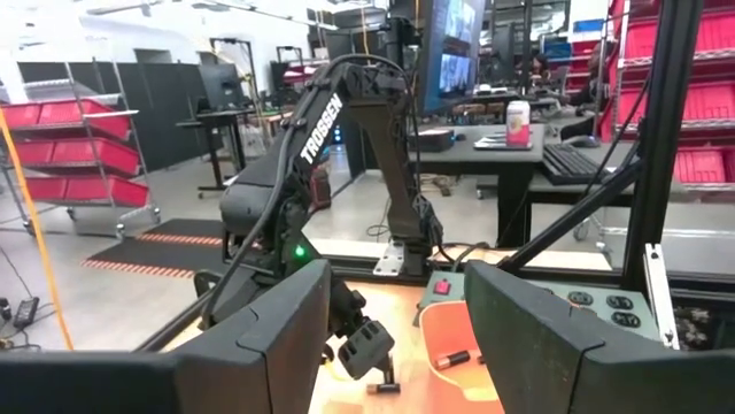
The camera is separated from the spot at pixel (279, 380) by 64 mm.
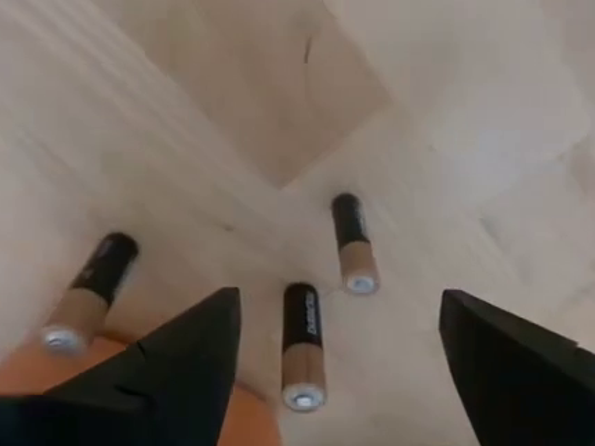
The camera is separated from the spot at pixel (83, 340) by 121 mm.
